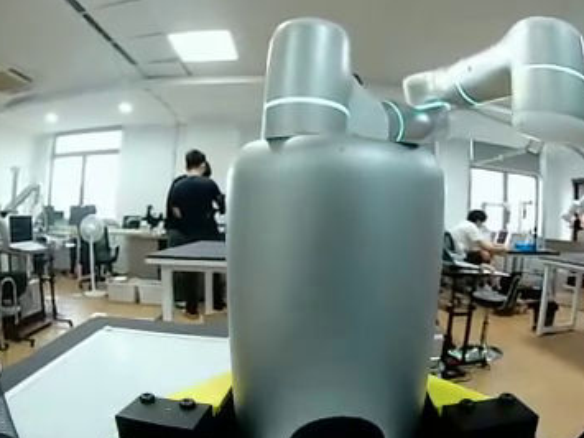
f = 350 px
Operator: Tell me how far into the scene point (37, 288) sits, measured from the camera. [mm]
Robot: 2675 mm
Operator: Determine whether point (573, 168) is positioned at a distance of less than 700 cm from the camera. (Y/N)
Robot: Y
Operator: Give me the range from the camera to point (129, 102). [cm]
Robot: 431.2 cm
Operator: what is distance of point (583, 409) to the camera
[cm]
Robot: 121.1 cm
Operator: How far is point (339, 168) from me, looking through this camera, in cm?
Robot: 6.9 cm
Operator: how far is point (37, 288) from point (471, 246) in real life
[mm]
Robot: 4690 mm
